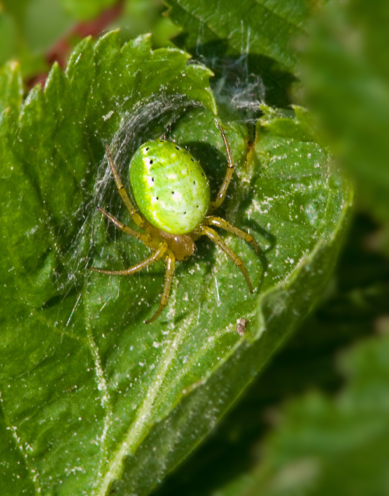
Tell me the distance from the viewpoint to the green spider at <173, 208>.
I'd say 5 centimeters.
